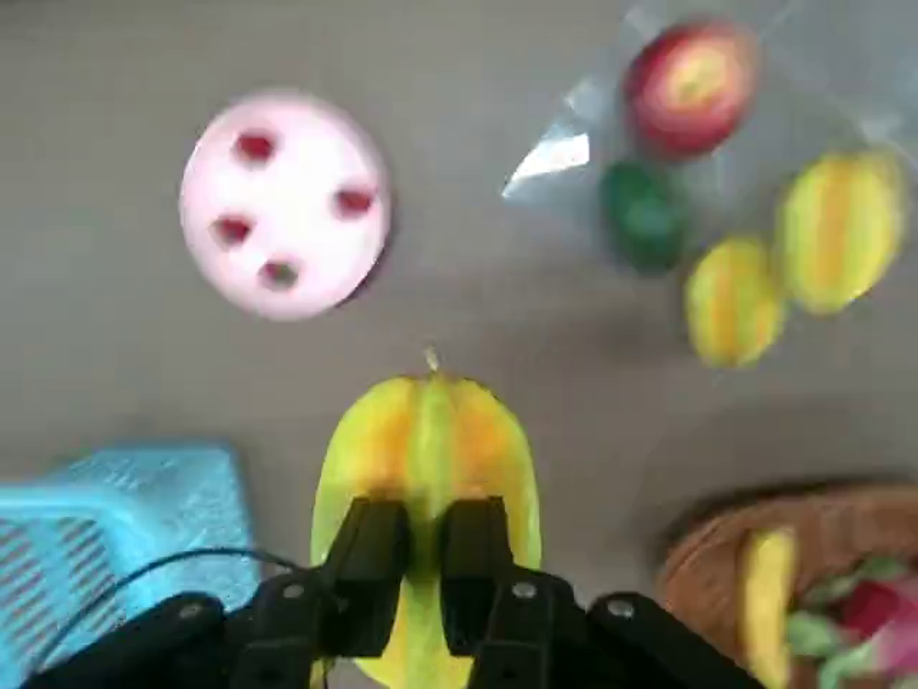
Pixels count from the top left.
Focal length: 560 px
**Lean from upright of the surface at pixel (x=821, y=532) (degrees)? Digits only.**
87

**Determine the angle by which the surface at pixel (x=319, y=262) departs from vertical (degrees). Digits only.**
88

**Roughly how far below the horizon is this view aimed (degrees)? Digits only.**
74

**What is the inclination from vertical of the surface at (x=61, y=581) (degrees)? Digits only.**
4

